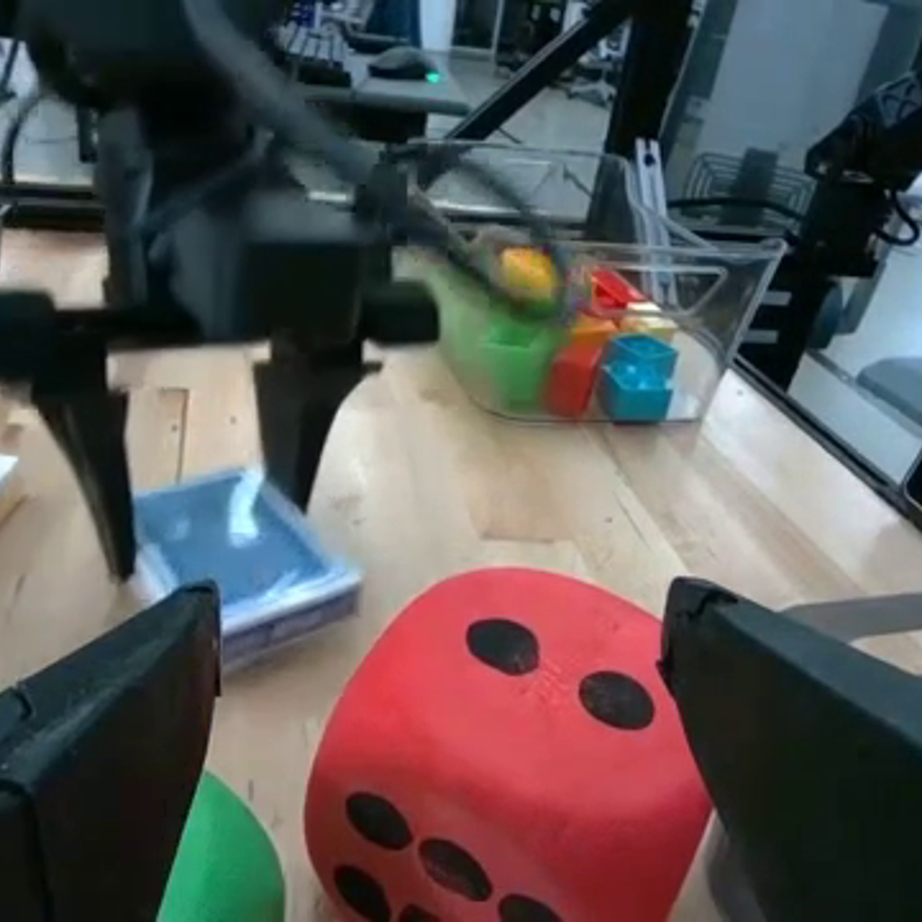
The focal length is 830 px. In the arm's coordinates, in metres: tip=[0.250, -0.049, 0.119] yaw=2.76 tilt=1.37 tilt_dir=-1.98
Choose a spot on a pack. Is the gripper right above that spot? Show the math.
Pack: pixel (244, 577)
Spot straight below the gripper: below the image
Gap right in the image: about -0.043 m
Gap up in the image: about 0.139 m
Image right, in the arm's axes = (cos(yaw), sin(yaw)) = (cos(2.76), sin(2.76)) = (-0.928, 0.372)
Image up, in the arm's axes = (-sin(yaw), cos(yaw)) = (-0.372, -0.928)
Move = gap right * image right + gap up * image up = -0.043 * (-0.928, 0.372) + 0.139 * (-0.372, -0.928) = (-0.012, -0.145) m
New position = tip + move = (0.250, -0.049) + (-0.012, -0.145) = (0.238, -0.194) m
Length of the move = sqrt((-0.012)^2 + (-0.145)^2) = 0.145 m
Lined up (within 0.02 m)? 0.145 >= 0.02, so no
